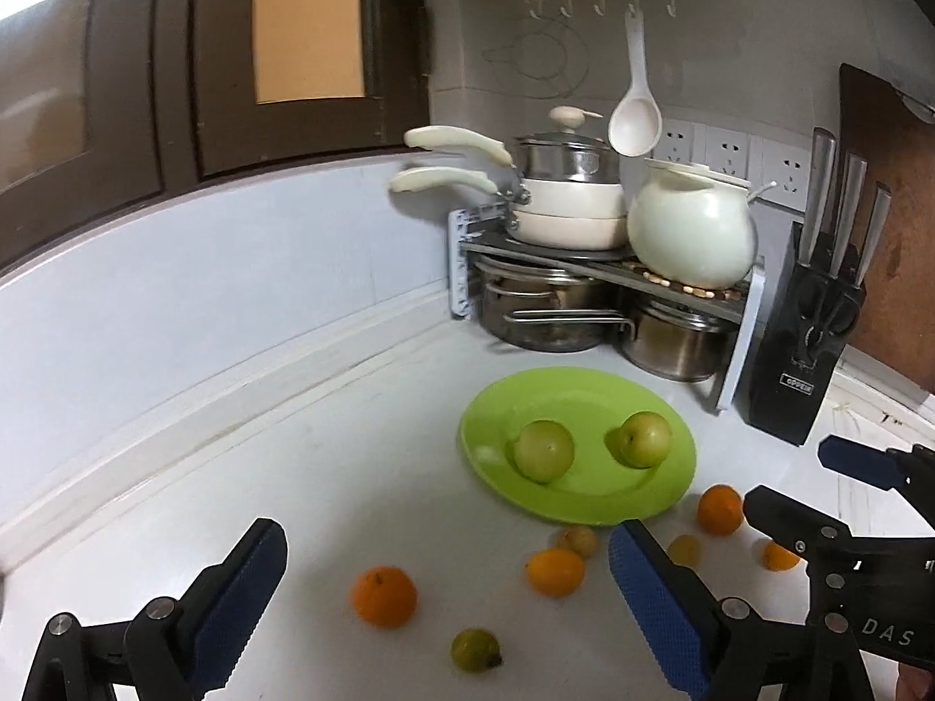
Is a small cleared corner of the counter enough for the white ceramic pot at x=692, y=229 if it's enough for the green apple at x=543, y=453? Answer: no
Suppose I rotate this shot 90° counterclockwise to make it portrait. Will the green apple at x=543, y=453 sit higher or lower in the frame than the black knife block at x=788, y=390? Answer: lower
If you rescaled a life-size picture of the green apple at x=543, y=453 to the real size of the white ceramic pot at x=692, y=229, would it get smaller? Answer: no
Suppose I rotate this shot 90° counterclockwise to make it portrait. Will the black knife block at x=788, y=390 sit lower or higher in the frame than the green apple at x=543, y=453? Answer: higher
